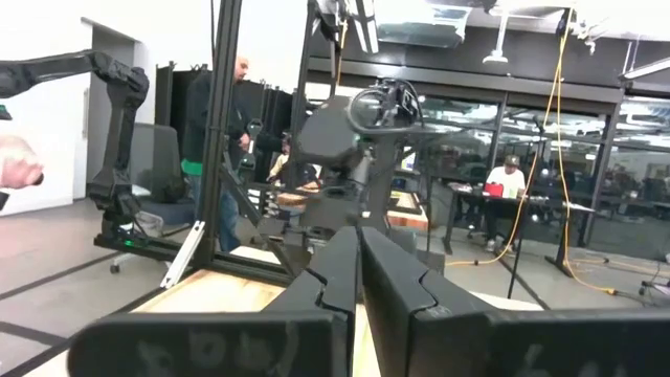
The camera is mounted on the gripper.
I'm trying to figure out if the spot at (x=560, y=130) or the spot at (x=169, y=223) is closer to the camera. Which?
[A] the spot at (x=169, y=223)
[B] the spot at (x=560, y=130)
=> A
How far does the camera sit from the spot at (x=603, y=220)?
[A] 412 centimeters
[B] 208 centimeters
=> A
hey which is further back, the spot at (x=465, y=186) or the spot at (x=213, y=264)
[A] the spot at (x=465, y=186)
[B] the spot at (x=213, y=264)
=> A
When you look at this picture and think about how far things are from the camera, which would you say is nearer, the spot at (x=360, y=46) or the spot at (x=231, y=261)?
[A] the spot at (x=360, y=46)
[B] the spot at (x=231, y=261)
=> B
